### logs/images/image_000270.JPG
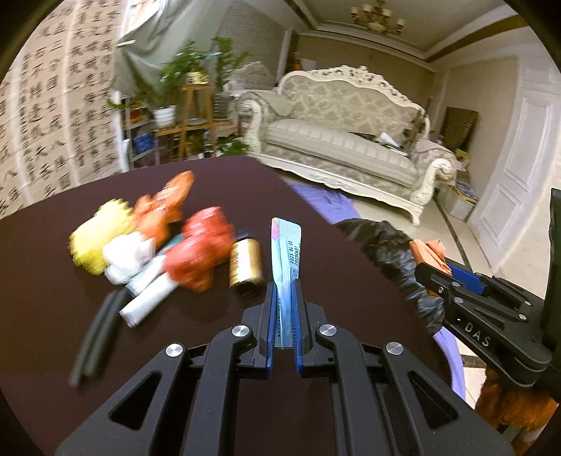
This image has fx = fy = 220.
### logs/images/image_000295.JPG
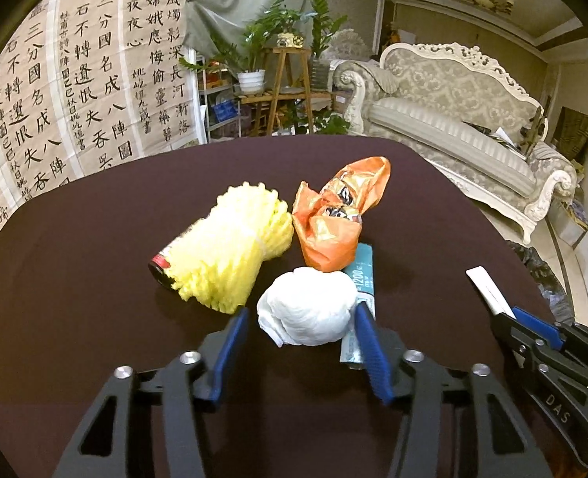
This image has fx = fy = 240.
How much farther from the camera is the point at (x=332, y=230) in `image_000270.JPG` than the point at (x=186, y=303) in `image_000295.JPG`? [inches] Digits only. 5.5
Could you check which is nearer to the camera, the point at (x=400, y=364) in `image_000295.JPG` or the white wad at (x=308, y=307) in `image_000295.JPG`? point at (x=400, y=364) in `image_000295.JPG`
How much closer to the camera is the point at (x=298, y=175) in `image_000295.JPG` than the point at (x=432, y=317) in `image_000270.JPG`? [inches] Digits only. 1.6
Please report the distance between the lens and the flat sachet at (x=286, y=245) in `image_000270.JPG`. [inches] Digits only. 5.5
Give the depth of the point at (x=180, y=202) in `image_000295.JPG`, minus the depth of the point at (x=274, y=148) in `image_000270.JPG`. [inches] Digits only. -56.4
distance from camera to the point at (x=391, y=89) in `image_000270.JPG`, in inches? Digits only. 64.8
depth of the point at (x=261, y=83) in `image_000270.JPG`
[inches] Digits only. 118.0
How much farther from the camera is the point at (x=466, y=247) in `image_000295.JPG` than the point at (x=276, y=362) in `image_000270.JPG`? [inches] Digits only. 1.7
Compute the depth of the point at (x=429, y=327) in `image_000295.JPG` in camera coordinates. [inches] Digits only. 5.0
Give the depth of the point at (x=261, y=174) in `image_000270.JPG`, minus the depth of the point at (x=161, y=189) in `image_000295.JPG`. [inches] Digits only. 5.8
